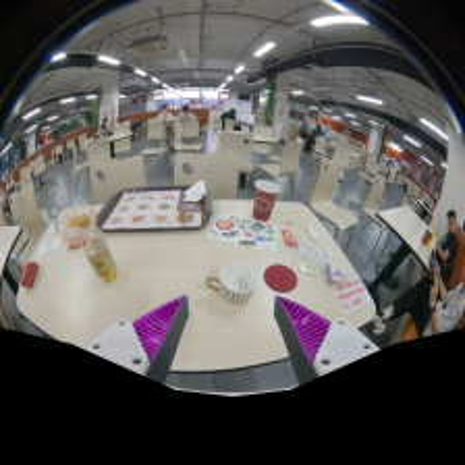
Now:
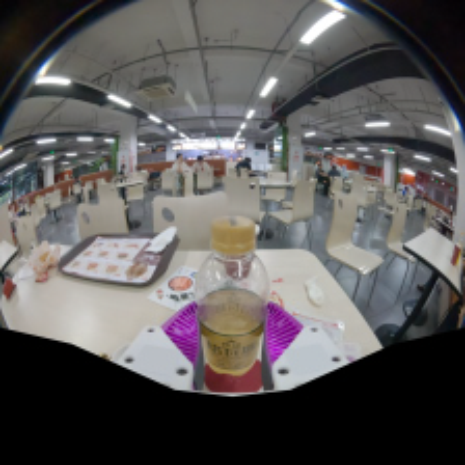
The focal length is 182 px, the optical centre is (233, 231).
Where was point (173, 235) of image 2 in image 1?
[205, 187]
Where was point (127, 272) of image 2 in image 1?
[178, 220]
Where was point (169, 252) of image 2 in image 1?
[207, 200]
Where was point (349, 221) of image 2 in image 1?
[332, 182]
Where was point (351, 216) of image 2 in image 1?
[334, 179]
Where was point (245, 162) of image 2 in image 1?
[231, 114]
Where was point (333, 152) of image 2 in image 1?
[319, 112]
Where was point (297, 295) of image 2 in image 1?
[302, 233]
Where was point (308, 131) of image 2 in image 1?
[296, 90]
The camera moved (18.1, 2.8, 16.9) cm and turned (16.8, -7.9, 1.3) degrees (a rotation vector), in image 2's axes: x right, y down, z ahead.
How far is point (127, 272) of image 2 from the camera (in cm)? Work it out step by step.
Match in image 1: (178, 220)
Lens distortion: too large to triangulate
Depth ≈ 40.9 cm
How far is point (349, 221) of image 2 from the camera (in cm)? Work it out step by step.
Match in image 1: (332, 182)
Lens distortion: too large to triangulate
Depth ≈ 121.9 cm
